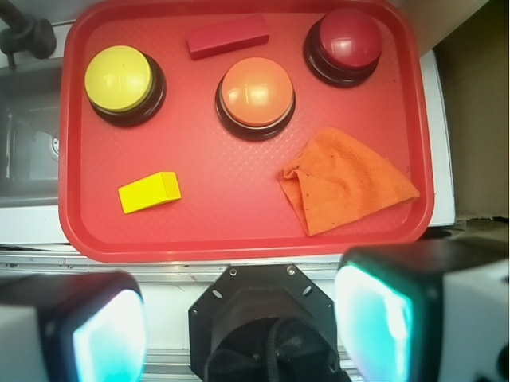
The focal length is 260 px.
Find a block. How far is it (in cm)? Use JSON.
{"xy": [148, 192], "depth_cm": 26.9}
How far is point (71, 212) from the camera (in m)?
0.273
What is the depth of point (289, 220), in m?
0.288
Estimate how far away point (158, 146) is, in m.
0.289
